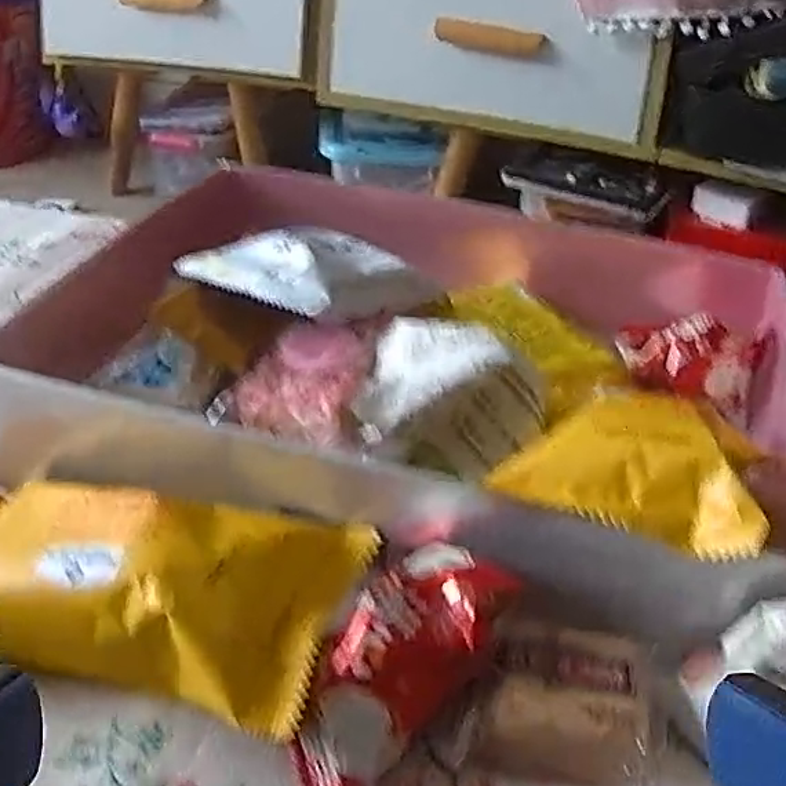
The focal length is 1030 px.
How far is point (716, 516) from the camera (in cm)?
24.3
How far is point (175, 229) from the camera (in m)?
0.411
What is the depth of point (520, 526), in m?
0.253
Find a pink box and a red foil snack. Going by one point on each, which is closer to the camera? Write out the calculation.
Pink box: at (32, 401), depth: about 28.8 cm
Red foil snack: at (415, 639), depth: about 23.0 cm
Comparison: 23.0 < 28.8
Closer to the camera: red foil snack
